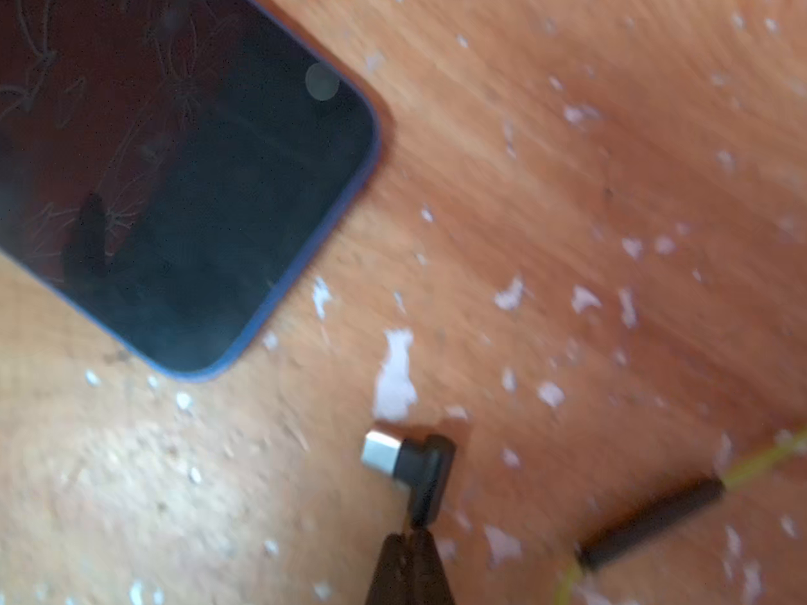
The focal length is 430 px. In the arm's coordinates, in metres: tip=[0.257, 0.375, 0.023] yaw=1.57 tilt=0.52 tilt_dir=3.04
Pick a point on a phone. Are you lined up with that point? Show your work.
Phone: pixel (70, 81)
Spot straight below the gripper: (412, 544)
Gap right in the picture ≈ -0.076 m
Gap up in the picture ≈ 0.097 m
Picture right, in the arm's axes = (cos(yaw), sin(yaw)) = (cos(1.57), sin(1.57)) = (0.001, 1.000)
Picture up, in the arm's axes = (-sin(yaw), cos(yaw)) = (-1.000, 0.001)
Move = gap right * picture right + gap up * picture up = -0.076 * (0.001, 1.000) + 0.097 * (-1.000, 0.001) = (-0.097, -0.076) m
Goal = tip + move = (0.257, 0.375) + (-0.097, -0.076) = (0.160, 0.299) m
Length of the move = sqrt((-0.097)^2 + (-0.076)^2) = 0.123 m
Lined up (within 0.02 m)? 0.123 >= 0.02, so no
